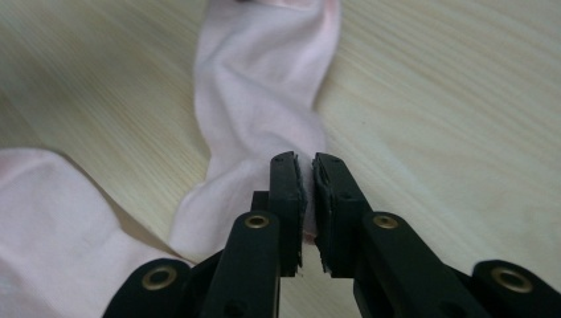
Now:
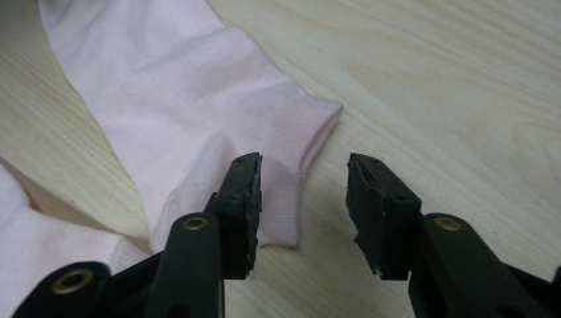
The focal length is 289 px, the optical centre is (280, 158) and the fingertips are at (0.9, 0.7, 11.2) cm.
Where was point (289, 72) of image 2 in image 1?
[336, 138]
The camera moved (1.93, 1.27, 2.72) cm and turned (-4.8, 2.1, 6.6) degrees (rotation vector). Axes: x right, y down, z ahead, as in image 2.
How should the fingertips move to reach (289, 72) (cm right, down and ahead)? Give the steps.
In image 1: (336, 138)
Lens distortion: small
Corrected for the turn = (336, 138) rotated by (4.8, -2.1, -6.6) degrees = (322, 108)
Shift in y = 108 − 72 = 36 px
Pixels from centre = 108 − 158 = -50 px
Depth = (focal length × move down − pixels from centre × move ahead) / shift = (289 × 1.27 − (-50) × 2.72) / 36 = (367.03 − (-136)) / 36 = 503.03 / 36 = 14.0 cm
Right of the camera = (x − centre x) × depth / focal length = (289 − 280) × 14.0 / 289 = 0.4 cm
Down from the camera = (y − centre y) × depth / focal length = (72 − 158) × 14.0 / 289 = -4.2 cm
From the fingertips = (right, down, depth) − fingertips = (0.4, -4.2, 14.0) − (0.9, 0.7, 11.2) = (-0.5, -4.9, 2.8) cm
Between the fingers? no
